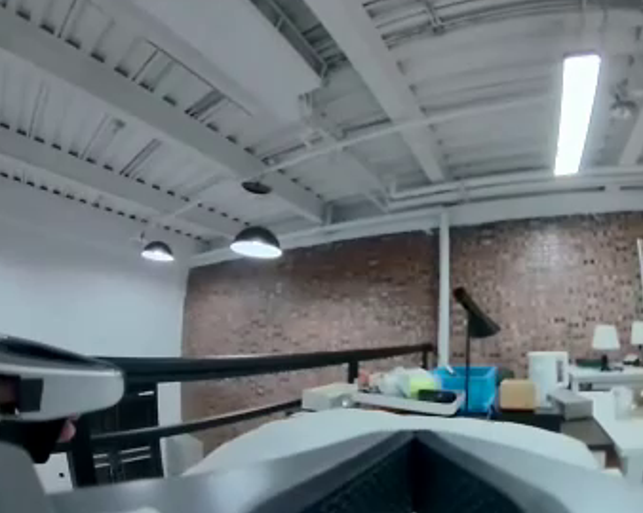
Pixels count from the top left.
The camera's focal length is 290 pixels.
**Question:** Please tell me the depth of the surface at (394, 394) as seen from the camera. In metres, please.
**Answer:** About 0.97 metres

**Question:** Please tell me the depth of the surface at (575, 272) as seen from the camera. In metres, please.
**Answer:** About 2.13 metres

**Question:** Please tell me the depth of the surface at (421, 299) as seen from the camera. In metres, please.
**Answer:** About 3.15 metres

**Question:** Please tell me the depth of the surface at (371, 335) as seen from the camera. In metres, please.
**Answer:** About 3.45 metres

